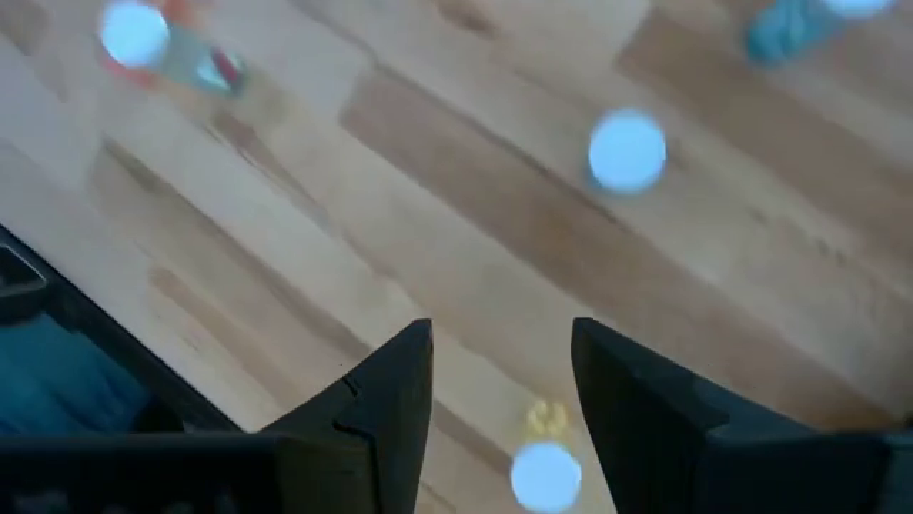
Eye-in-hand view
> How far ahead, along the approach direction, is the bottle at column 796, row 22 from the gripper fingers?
around 112 millimeters
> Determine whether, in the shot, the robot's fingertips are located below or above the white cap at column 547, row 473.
above
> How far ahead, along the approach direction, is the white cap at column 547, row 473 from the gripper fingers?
around 53 millimeters
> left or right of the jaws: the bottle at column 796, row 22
right
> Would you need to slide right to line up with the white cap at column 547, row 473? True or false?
true
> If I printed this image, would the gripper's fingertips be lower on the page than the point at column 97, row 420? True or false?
false
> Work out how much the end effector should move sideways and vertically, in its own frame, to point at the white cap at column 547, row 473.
right by 24 millimeters; down by 96 millimeters
